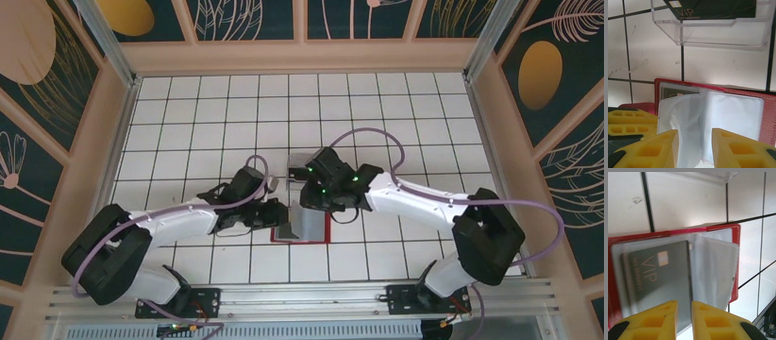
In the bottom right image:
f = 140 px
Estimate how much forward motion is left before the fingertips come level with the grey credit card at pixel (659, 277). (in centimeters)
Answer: 2.3 centimeters forward.
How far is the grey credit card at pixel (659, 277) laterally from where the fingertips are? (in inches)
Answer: Just about 0.8 inches left.
